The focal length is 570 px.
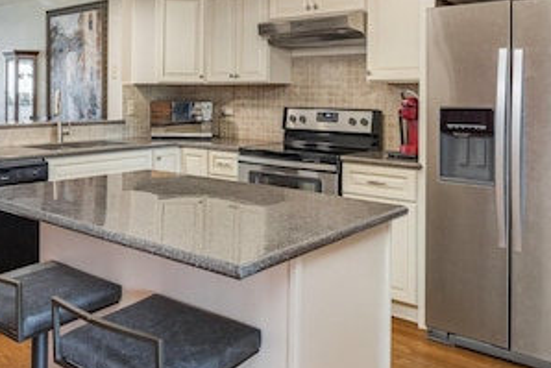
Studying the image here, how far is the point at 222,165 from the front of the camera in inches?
166

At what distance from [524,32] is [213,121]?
8.98 feet

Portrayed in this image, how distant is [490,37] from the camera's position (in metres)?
2.89

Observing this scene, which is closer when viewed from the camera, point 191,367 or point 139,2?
point 191,367

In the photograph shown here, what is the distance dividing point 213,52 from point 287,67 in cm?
60

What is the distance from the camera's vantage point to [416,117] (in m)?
3.68

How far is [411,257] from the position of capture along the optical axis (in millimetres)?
3441

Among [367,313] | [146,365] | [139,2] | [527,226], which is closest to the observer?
[146,365]

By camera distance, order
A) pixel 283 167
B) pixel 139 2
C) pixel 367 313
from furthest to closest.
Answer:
pixel 139 2
pixel 283 167
pixel 367 313

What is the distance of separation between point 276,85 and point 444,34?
1762 mm

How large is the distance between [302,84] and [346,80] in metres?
0.38

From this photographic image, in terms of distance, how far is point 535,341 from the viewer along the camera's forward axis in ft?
9.84

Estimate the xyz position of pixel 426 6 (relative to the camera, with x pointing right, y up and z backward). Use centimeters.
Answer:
(81, 98, -319)

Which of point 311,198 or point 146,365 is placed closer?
point 146,365

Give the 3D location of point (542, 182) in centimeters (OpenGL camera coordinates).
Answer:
(120, 3, -288)

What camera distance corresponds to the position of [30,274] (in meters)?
1.95

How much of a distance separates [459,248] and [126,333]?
2235 millimetres

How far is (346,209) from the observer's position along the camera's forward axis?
1.93 meters

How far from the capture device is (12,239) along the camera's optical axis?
320cm

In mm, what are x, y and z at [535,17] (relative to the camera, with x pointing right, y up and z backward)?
(1179, 782, -2777)

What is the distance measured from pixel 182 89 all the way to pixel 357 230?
371cm

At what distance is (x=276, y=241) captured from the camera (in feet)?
4.88

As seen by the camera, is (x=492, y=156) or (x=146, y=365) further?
(x=492, y=156)
